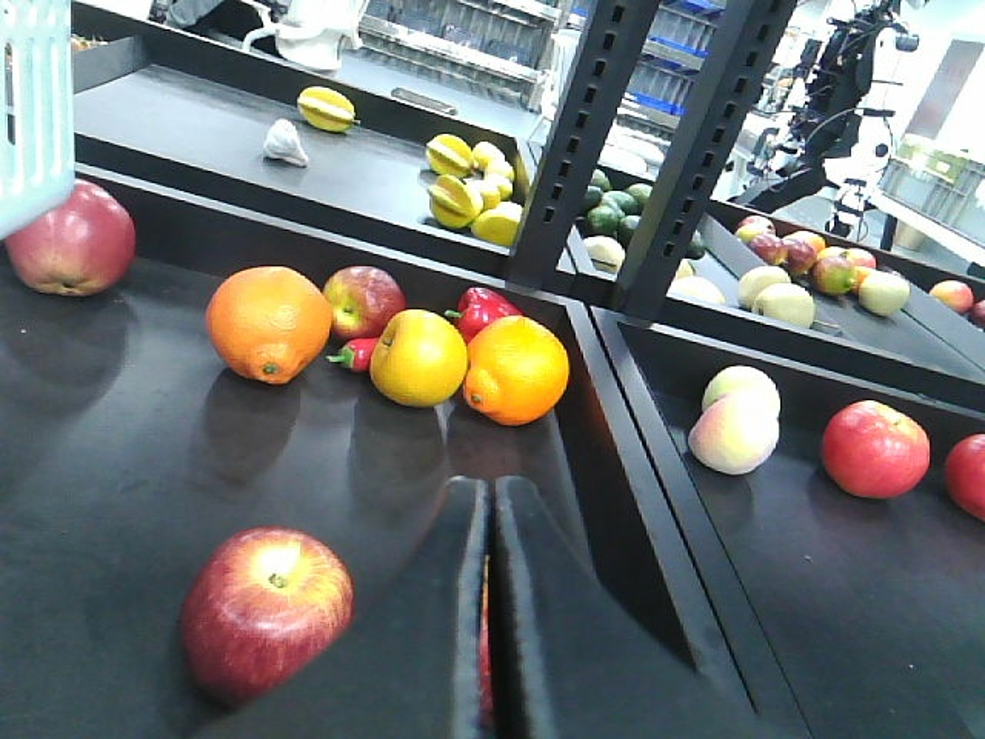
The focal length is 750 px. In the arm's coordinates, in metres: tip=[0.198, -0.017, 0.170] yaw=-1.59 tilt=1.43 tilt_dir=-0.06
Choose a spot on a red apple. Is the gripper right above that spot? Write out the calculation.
Red apple: at (265, 611)
Spot straight below the gripper: below the picture
Gap right in the picture ~ -0.041 m
Gap up in the picture ~ 0.151 m
Picture right, in the arm's axes = (cos(yaw), sin(yaw)) = (cos(-1.59), sin(-1.59)) = (-0.019, -1.000)
Picture up, in the arm's axes = (-sin(yaw), cos(yaw)) = (1.000, -0.019)
Move = gap right * picture right + gap up * picture up = -0.041 * (-0.019, -1.000) + 0.151 * (1.000, -0.019) = (0.152, 0.038) m
New position = tip + move = (0.198, -0.017) + (0.152, 0.038) = (0.350, 0.021) m
Distance to move = sqrt(0.152**2 + 0.038**2) = 0.157 m
Lined up (within 0.02 m)? 0.157 >= 0.02, so no
